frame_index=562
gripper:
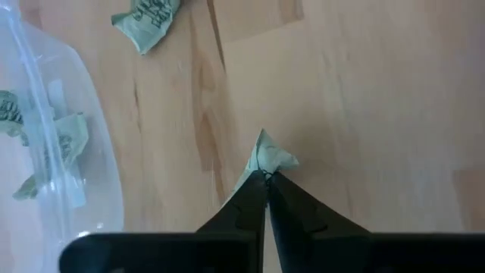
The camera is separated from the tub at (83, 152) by 15 centimetres.
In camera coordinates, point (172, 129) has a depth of 13 centimetres.
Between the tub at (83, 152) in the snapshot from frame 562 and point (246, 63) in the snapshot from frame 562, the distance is 11 centimetres.
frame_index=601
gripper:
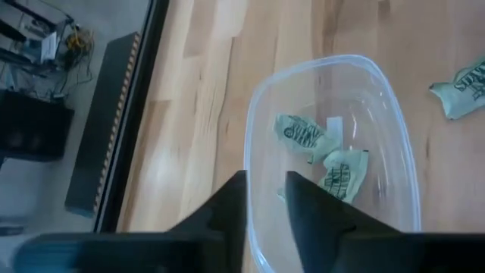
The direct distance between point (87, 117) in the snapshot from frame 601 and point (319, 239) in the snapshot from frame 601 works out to 240 centimetres.
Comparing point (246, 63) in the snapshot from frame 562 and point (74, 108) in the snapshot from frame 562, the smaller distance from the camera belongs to point (246, 63) in the snapshot from frame 562.
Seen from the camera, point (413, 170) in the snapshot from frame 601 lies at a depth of 16 centimetres.
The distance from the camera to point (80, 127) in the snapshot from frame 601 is 207 centimetres.
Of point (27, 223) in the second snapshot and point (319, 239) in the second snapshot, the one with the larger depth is point (27, 223) in the second snapshot.
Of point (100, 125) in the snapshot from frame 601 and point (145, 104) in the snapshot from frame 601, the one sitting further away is point (100, 125) in the snapshot from frame 601.
